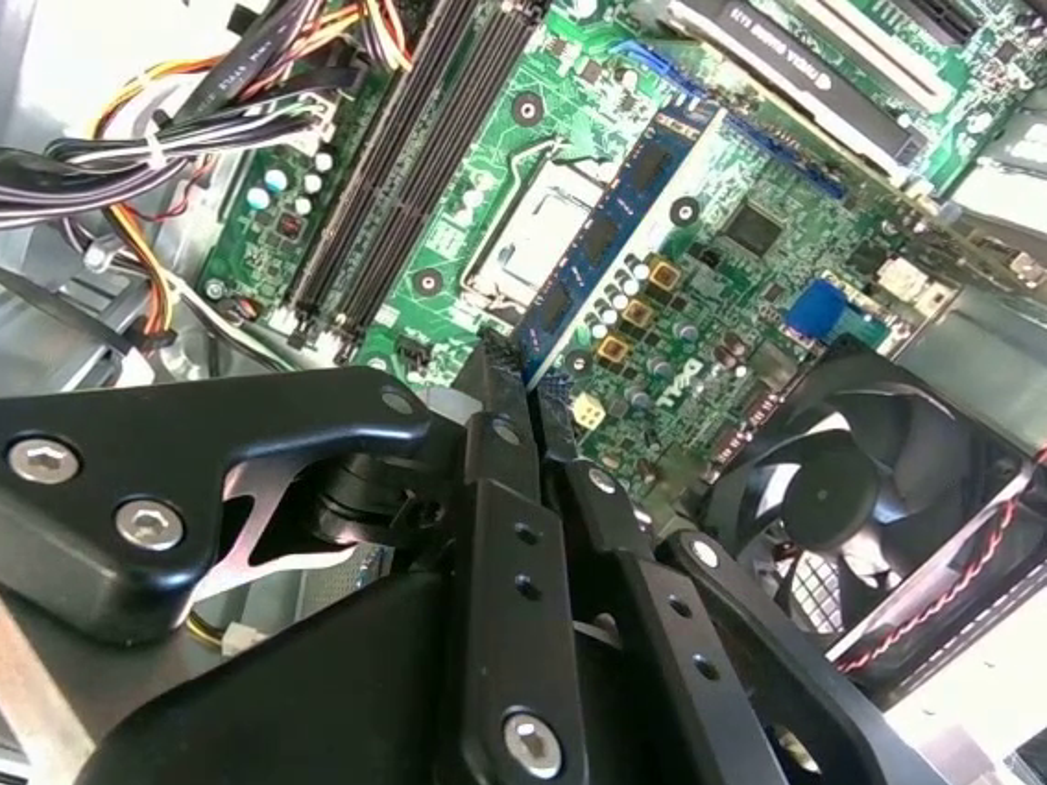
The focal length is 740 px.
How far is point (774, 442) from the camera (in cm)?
28.1
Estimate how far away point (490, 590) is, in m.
0.08
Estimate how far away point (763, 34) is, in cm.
19.5
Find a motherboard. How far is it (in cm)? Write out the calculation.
Location: (680, 194)
Edge pixels: (211, 253), (985, 253)
Apparent size = 985 - 211 = 774 px
Real size ≈ 27.4 cm
Distance from the camera = focal length · real size / apparent size = 740 · 27.4 / 774 = 26.2 cm
